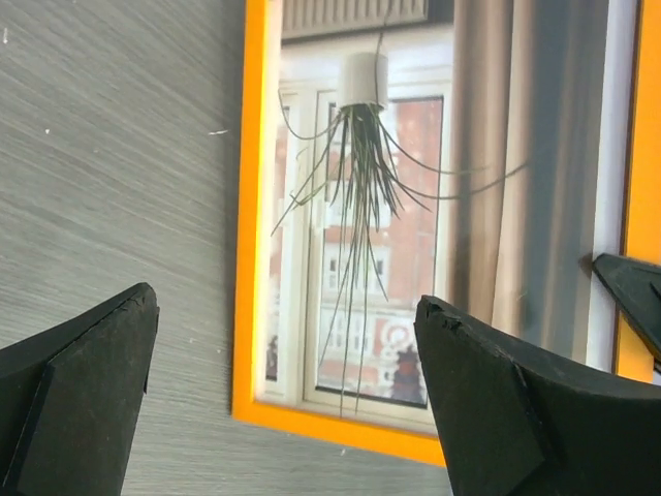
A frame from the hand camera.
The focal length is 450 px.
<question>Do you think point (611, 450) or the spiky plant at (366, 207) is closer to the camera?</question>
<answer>Point (611, 450).</answer>
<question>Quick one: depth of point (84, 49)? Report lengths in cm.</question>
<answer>33.4 cm.</answer>
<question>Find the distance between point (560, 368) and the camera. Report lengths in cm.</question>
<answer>8.6 cm.</answer>
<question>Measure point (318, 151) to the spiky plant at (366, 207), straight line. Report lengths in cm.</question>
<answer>6.9 cm.</answer>
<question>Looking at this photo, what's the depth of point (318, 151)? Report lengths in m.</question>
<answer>0.410 m.</answer>
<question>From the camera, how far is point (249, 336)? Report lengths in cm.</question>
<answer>42.7 cm.</answer>
